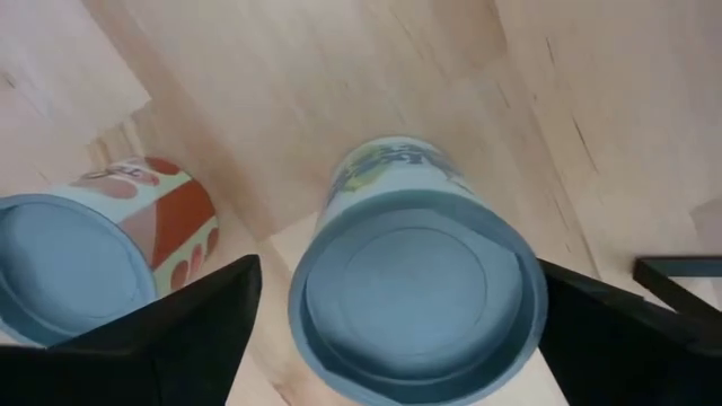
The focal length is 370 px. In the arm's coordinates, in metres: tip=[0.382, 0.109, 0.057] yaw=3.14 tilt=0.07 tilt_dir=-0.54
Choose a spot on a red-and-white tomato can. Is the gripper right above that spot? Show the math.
Red-and-white tomato can: pixel (95, 253)
Where the gripper would land: (394, 268)
Gap right in the picture ≈ -0.101 m
Gap up in the picture ≈ -0.002 m
Picture right, in the arm's axes = (cos(yaw), sin(yaw)) = (cos(3.14), sin(3.14)) = (-1.000, 0.002)
Picture up, in the arm's axes = (-sin(yaw), cos(yaw)) = (-0.002, -1.000)
Move = gap right × picture right + gap up × picture up = -0.101 × (-1.000, 0.002) + (-0.002) × (-0.002, -1.000) = (0.101, 0.002) m
New position = tip + move = (0.382, 0.109) + (0.101, 0.002) = (0.483, 0.111) m
Distance to move = √(0.101² + 0.002²) = 0.101 m
Lined up (within 0.02 m)? 0.101 ≥ 0.02, so no
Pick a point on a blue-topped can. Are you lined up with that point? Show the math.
Blue-topped can: pixel (415, 297)
Where the gripper would land: (394, 268)
Gap right in the picture ≈ 0.005 m
Gap up in the picture ≈ -0.001 m
Picture right, in the arm's axes = (cos(yaw), sin(yaw)) = (cos(3.14), sin(3.14)) = (-1.000, 0.002)
Picture up, in the arm's axes = (-sin(yaw), cos(yaw)) = (-0.002, -1.000)
Move = gap right × picture right + gap up × picture up = 0.005 × (-1.000, 0.002) + (-0.001) × (-0.002, -1.000) = (-0.005, 0.001) m
New position = tip + move = (0.382, 0.109) + (-0.005, 0.001) = (0.377, 0.110) m
Distance to move = √((-0.005)² + 0.001²) = 0.005 m
Lined up (within 0.02 m)? 0.005 < 0.02, so yes
